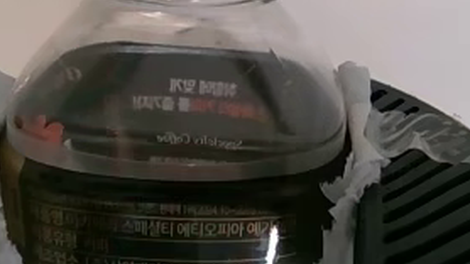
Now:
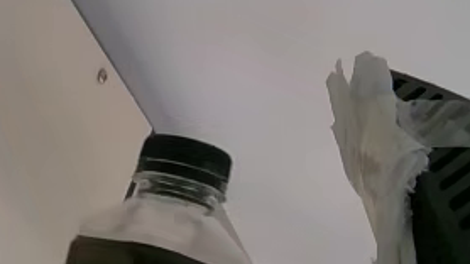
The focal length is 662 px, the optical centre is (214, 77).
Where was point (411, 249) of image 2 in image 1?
on the gripper
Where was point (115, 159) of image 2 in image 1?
out of view
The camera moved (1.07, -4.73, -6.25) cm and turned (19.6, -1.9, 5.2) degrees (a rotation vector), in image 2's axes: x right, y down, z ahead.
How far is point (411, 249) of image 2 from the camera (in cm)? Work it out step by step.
In image 1: it moves with the camera, so can't triangulate
Estimated depth ≈ 9.7 cm
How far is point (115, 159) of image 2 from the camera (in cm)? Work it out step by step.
In image 1: out of view, so can't triangulate
Estimated depth ≈ 67.7 cm
